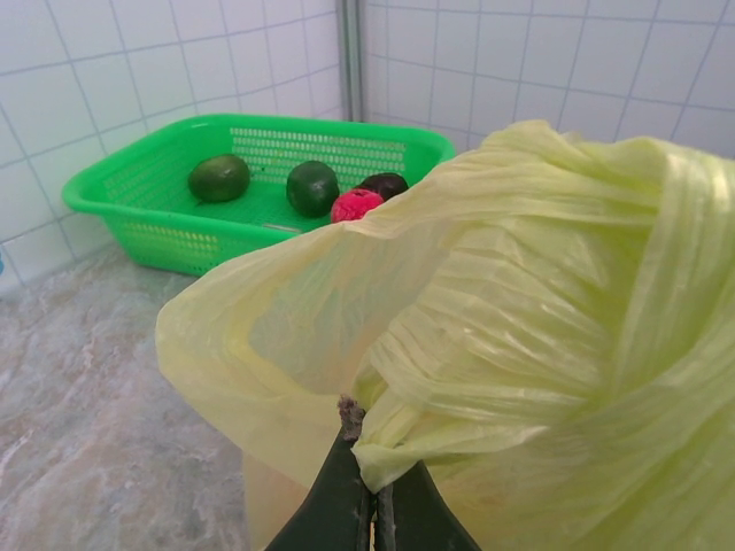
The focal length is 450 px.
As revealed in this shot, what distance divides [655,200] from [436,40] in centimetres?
69.9

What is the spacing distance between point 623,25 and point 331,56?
17.39 inches

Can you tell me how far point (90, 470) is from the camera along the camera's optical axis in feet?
1.03

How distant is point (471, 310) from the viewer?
3.68 inches

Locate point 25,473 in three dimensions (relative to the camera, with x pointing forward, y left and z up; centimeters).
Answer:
(31.3, 23.9, -13.7)

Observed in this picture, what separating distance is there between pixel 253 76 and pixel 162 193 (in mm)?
234

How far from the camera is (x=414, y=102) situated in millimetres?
773

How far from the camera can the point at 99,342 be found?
1.350 feet

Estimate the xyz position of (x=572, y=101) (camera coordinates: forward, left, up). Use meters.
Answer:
(0.616, -0.284, 0.243)

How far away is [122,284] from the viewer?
18.94 inches

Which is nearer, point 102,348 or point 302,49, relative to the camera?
point 102,348

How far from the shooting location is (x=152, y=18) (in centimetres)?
52.6

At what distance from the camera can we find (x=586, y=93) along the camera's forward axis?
1.972ft

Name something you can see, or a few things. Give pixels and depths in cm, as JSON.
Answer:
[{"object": "plastic bag", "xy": [540, 323], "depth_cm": 9.3}, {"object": "green basket", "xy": [162, 235], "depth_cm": 43.6}]

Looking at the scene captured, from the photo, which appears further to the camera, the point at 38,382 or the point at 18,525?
the point at 38,382

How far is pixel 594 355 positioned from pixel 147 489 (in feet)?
1.02

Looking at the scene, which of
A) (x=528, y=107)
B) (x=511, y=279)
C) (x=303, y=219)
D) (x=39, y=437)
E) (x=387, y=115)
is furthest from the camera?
(x=387, y=115)

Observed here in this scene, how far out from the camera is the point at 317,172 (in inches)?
21.08
